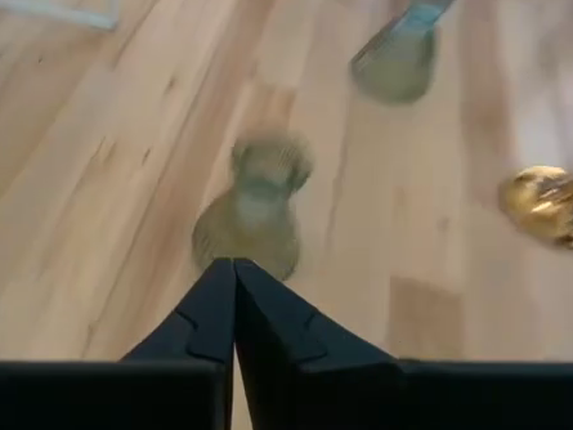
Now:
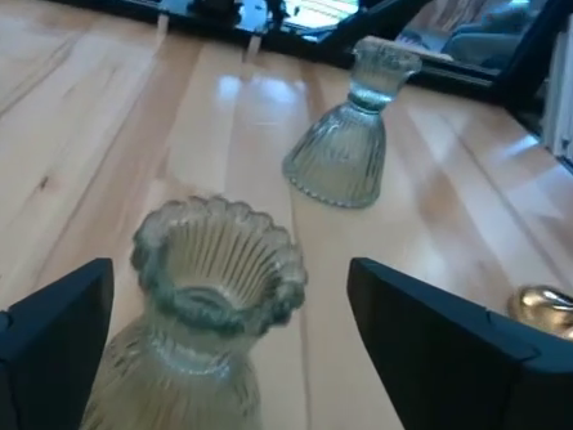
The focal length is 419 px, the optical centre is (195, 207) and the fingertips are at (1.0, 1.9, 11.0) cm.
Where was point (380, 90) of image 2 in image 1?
[436, 3]
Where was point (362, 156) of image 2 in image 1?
[412, 62]
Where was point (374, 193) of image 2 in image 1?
[420, 91]
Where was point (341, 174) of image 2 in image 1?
[393, 76]
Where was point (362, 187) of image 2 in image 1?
[410, 87]
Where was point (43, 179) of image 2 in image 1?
[171, 81]
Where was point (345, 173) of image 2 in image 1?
[397, 75]
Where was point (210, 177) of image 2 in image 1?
[289, 75]
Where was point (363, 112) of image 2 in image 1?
[419, 25]
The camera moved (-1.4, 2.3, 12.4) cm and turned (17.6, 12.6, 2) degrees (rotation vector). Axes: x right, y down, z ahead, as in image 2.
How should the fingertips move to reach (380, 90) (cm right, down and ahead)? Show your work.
Match in image 1: (436, 3)
Lens distortion: small
Without the rotation = (436, 3) rotated by (-17.6, -12.6, -2) degrees = (306, 151)
Parallax in x = 306 - 380 = -74 px
Pixels from centre = 306 - 195 = 111 px
Depth = (focal length * move right - pixels from centre * move ahead) / parallax = (419 * (-1.4) - 111 * 12.4) / (-74) = (-586.6 - 1376.4) / (-74) = -1963 / (-74) = 26.5 cm
Right of the camera = (x - centre x) * depth / focal length = (380 - 195) * 26.5 / 419 = 11.7 cm
Down from the camera = (y - centre y) * depth / focal length = (90 - 207) * 26.5 / 419 = -7.4 cm
Offset = (right, down, depth) - fingertips = (11.7, -7.4, 26.5) - (1.0, 1.9, 11.0) = (10.7, -9.3, 15.5) cm
Is that point where the fingertips would close? no
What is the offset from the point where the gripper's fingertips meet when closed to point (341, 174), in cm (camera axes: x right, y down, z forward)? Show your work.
Match in image 1: (393, 76)
Lens distortion: small
Without the rotation = (393, 76) rotated by (-17.6, -12.6, -2) degrees = (281, 209)
Parallax in x = 281 - 341 = -60 px
Pixels from centre = 281 - 195 = 86 px
Depth = (focal length * move right - pixels from centre * move ahead) / parallax = (419 * (-1.4) - 86 * 12.4) / (-60) = (-586.6 - 1066.4) / (-60) = -1653 / (-60) = 27.6 cm
Right of the camera = (x - centre x) * depth / focal length = (341 - 195) * 27.6 / 419 = 9.6 cm
Down from the camera = (y - centre y) * depth / focal length = (174 - 207) * 27.6 / 419 = -2.2 cm
Offset = (right, down, depth) - fingertips = (9.6, -2.2, 27.6) - (1.0, 1.9, 11.0) = (8.6, -4.1, 16.6) cm
Is that point where the fingertips would close? no
